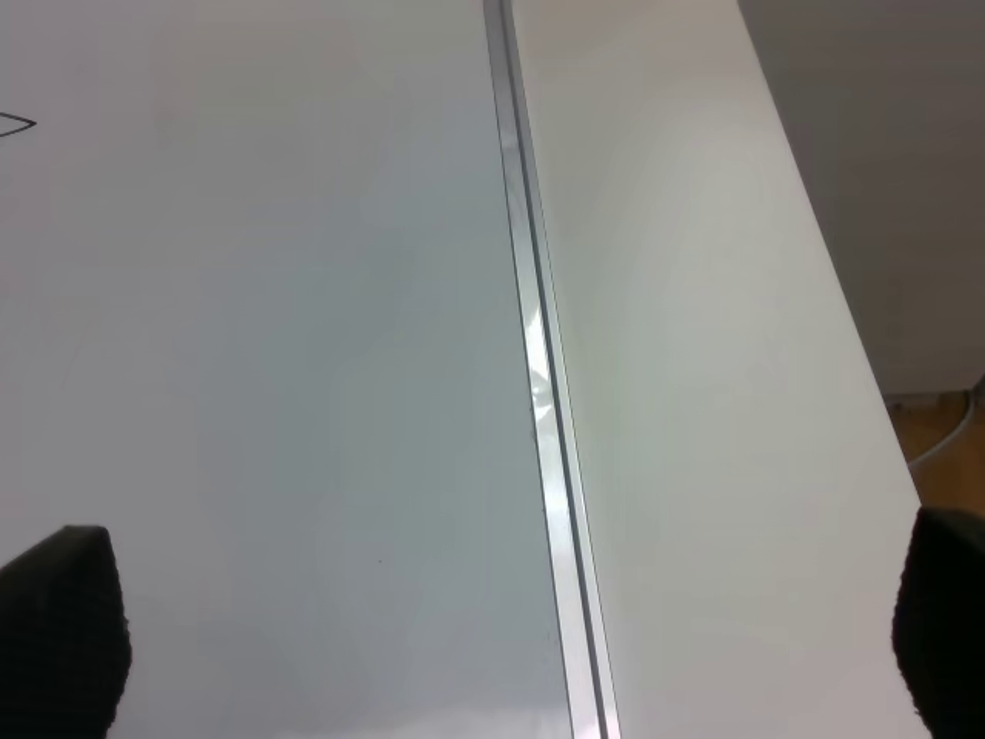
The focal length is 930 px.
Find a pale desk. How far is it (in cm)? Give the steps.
Position in the image: (693, 387)
Edge pixels: (569, 391), (862, 348)
Size in pixels = sqrt((862 - 569)^2 + (391 - 348)^2) = 296 px
Real size: about 15.6 cm
Distance from the camera = focal length * real size / size in pixels = 930 * 15.6 / 296 = 49.0 cm
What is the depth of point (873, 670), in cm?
38.4
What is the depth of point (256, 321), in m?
0.455
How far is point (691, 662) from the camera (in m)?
0.379
